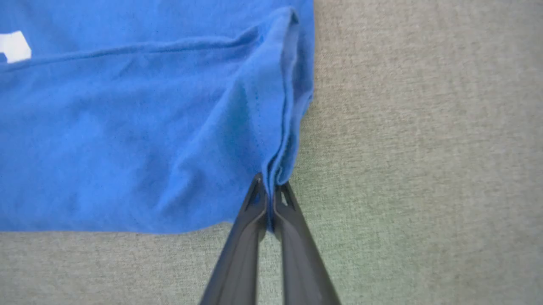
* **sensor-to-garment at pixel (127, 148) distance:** 11.0 centimetres
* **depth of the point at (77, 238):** 11.4 centimetres
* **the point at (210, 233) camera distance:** 11.2 centimetres
